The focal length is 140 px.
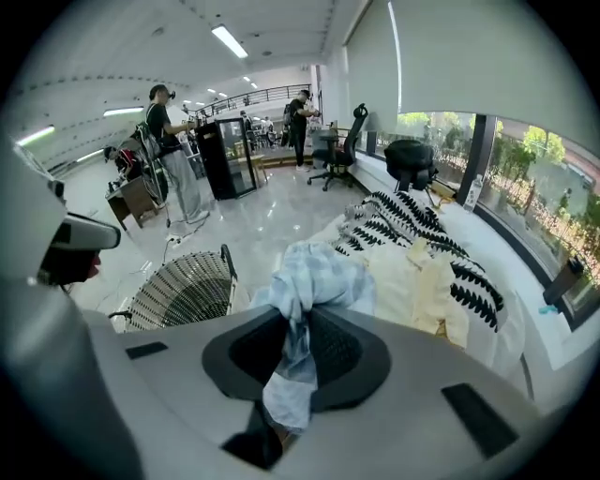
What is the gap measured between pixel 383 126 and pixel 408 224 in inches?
59.66

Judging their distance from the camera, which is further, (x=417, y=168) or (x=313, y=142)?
(x=313, y=142)

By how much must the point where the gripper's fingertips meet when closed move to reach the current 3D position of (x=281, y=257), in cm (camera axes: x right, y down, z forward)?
(-11.8, 9.5, 82.4)

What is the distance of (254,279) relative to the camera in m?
0.80

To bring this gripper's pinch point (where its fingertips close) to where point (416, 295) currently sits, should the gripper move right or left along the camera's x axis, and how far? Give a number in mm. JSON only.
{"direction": "right", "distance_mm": 247}

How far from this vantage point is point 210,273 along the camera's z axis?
47.3 centimetres

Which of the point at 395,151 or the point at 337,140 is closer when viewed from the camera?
the point at 395,151

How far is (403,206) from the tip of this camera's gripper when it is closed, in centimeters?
56.3

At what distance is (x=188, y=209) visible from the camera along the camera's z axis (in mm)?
1442

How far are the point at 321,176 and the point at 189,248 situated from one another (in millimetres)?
1876

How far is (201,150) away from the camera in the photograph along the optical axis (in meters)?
1.50

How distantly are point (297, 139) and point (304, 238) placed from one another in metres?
2.32

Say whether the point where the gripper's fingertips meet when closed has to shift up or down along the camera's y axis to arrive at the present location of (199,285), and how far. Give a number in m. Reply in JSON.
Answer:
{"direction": "down", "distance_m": 0.154}

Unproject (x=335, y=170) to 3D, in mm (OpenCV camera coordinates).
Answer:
(504, -947, 1931)

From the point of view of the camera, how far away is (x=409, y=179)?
0.80 metres

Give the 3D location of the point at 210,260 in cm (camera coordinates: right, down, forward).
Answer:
(-30.7, 8.5, 43.3)

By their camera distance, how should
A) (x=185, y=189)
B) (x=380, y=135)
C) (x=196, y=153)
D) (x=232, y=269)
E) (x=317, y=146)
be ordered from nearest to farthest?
(x=232, y=269) < (x=185, y=189) < (x=380, y=135) < (x=317, y=146) < (x=196, y=153)

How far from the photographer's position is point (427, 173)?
69.9 cm

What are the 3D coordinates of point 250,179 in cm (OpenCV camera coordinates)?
(-73.3, -82.1, 195.4)

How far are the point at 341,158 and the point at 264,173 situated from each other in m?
1.44

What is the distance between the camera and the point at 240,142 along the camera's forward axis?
5.282ft

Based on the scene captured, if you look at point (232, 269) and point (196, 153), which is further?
point (196, 153)

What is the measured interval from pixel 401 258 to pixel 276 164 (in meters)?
3.64

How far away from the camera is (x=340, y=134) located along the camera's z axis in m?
2.22

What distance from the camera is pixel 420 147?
2.292ft

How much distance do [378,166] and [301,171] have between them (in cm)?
175.5

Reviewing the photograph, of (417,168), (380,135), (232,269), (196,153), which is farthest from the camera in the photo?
(196,153)
